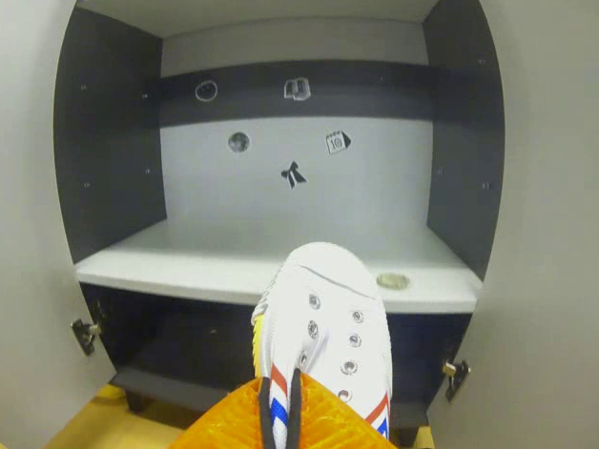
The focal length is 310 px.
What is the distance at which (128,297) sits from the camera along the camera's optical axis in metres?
0.406

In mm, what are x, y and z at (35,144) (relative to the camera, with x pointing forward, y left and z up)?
(228, 285, 111)

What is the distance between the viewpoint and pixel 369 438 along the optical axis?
3.06 inches

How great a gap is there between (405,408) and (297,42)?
654mm

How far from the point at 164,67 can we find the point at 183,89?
3.07 inches

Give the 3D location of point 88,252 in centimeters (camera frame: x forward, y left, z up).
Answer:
(33.9, 28.6, -3.7)

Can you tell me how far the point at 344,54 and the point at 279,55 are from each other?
0.366 feet

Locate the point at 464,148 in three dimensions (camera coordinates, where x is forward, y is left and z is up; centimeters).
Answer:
(33.8, -21.2, 11.5)

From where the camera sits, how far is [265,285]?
0.905ft

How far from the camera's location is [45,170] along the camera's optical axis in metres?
0.250

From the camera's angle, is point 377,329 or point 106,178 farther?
point 106,178

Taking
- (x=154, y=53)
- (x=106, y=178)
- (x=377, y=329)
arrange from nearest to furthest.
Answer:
(x=377, y=329) < (x=106, y=178) < (x=154, y=53)

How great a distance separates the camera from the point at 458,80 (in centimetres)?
32.1

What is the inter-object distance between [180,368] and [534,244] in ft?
1.490

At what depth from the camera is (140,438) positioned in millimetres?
307

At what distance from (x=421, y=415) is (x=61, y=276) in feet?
1.571

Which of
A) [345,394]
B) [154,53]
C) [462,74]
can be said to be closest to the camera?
[345,394]

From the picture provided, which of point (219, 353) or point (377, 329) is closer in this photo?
point (377, 329)

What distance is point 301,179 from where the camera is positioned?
51.8 cm

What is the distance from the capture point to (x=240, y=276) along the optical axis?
296 millimetres

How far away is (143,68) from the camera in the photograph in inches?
16.69

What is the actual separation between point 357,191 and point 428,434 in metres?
0.483

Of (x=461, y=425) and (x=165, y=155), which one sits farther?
(x=165, y=155)
